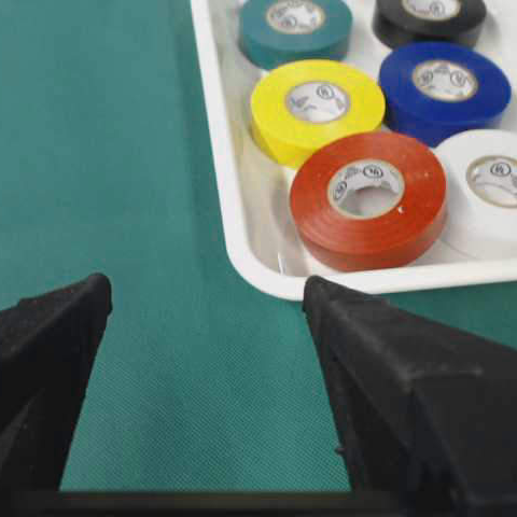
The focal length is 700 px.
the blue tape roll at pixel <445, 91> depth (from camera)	16.0 inches
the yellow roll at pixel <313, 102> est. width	3.0 inches
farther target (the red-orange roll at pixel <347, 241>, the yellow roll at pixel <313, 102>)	The yellow roll
